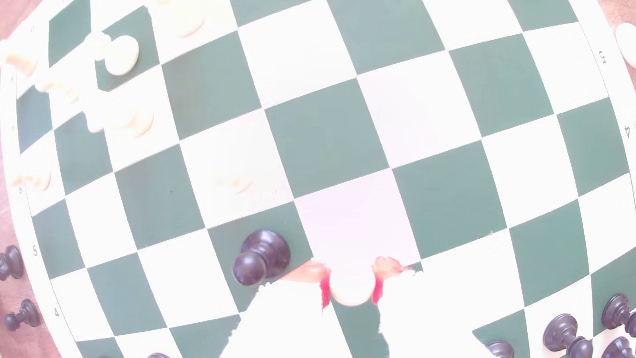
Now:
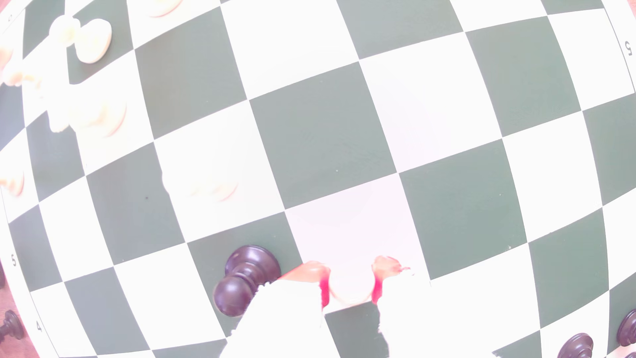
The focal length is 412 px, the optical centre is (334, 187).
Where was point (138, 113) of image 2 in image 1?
[165, 117]
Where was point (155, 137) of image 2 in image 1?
[180, 139]
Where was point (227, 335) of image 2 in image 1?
[240, 311]
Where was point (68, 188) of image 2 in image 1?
[96, 183]
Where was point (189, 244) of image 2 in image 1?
[209, 230]
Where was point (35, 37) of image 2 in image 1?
[62, 48]
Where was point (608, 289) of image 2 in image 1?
[589, 274]
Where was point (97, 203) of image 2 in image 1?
[125, 196]
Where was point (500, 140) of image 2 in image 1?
[479, 141]
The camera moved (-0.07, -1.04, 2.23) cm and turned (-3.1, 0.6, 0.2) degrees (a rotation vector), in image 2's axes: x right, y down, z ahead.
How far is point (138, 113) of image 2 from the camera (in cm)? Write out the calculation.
Same point in image 1: (165, 117)
Lens distortion: too large to triangulate
Estimated depth ~ 13.0 cm
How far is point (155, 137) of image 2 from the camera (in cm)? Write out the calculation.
Same point in image 1: (180, 139)
Lens distortion: too large to triangulate
Estimated depth ~ 13.0 cm
